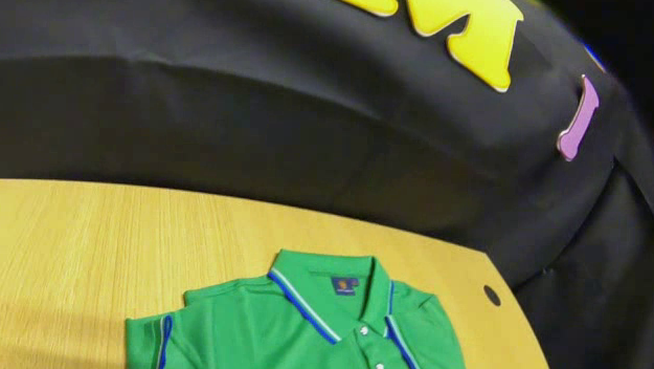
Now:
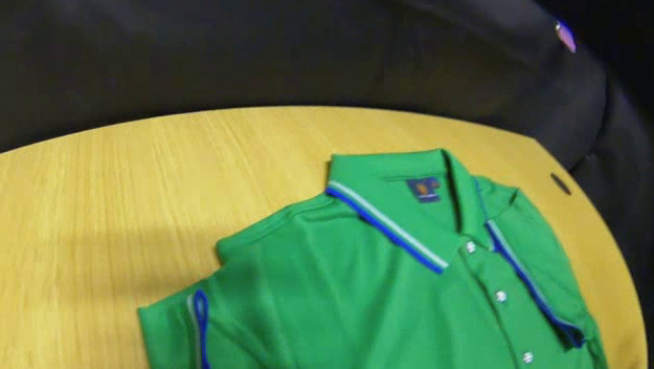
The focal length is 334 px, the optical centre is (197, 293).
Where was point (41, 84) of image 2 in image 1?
[98, 141]
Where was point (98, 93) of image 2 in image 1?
[135, 161]
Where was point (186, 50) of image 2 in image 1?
[207, 146]
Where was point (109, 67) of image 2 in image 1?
[149, 144]
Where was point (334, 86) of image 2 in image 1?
[306, 192]
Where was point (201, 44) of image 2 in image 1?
[219, 144]
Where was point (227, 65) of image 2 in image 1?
[231, 163]
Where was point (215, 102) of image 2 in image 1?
[213, 188]
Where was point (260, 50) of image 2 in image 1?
[259, 157]
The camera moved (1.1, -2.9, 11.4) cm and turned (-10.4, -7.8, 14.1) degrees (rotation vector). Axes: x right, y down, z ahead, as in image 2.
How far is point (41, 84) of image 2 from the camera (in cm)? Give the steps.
Same point in image 1: (98, 141)
Lens distortion: too large to triangulate
Estimated depth ~ 22.6 cm
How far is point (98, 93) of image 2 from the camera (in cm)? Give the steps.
Same point in image 1: (135, 161)
Lens distortion: too large to triangulate
Estimated depth ~ 25.7 cm
